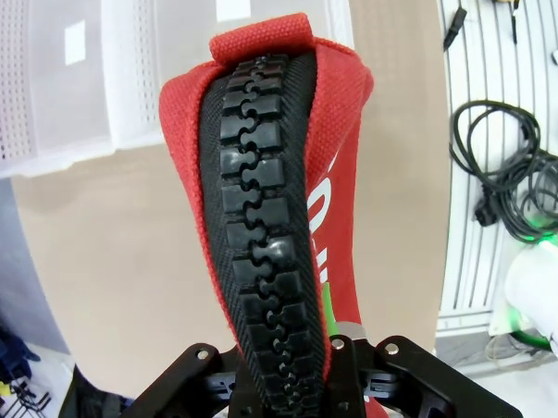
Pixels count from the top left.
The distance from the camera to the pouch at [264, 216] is 6.1 centimetres.
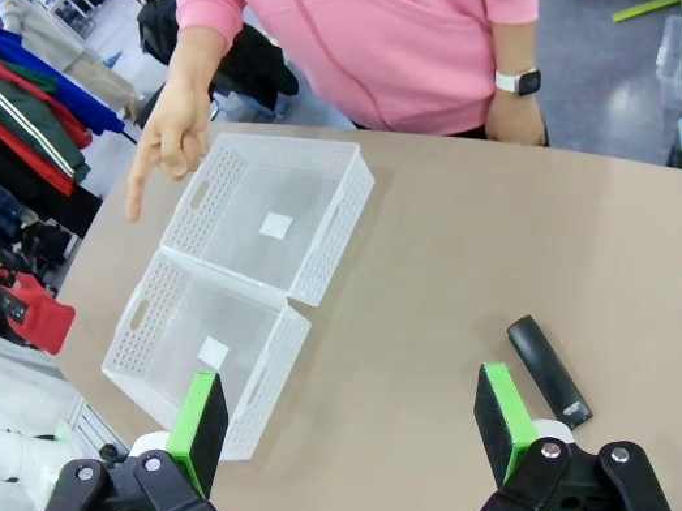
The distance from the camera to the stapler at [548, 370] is 40.5 centimetres.
